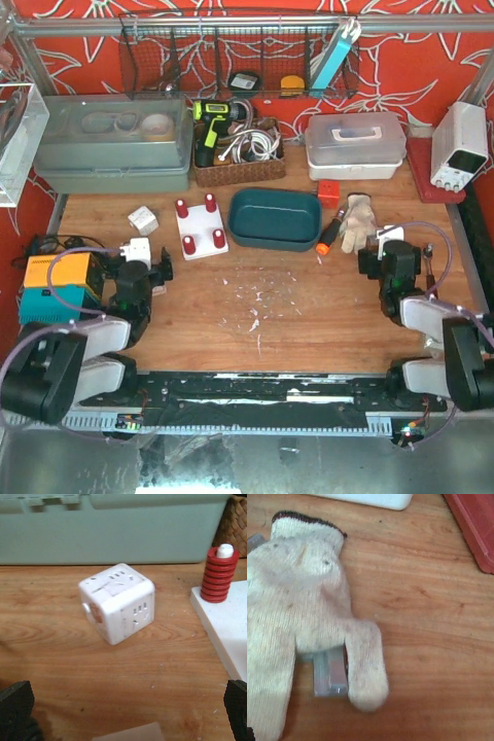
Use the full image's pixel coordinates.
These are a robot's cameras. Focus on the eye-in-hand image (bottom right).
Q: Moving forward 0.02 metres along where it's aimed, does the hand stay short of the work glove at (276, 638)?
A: yes
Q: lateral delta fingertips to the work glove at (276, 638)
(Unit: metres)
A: I'd say 0.055 metres left.
